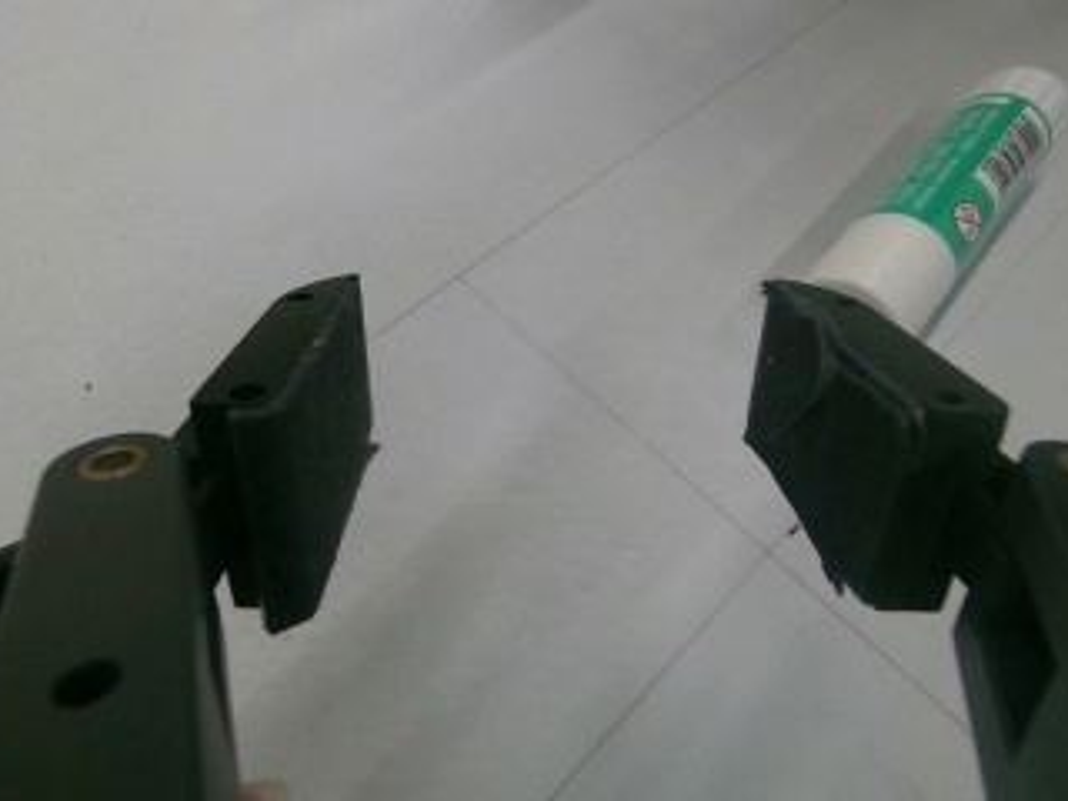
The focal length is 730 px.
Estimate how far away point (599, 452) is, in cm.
15.3
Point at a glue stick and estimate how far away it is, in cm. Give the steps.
Location: (899, 255)
Opposite edges: (911, 164), (993, 226)
Span in pixels = sqrt((993 - 911)**2 + (226 - 164)**2) = 103 px
Real span ~ 2.3 cm
Distance = focal length * real span / span in pixels = 730 * 2.3 / 103 = 16.3 cm
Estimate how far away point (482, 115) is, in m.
0.202
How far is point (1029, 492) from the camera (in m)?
0.069
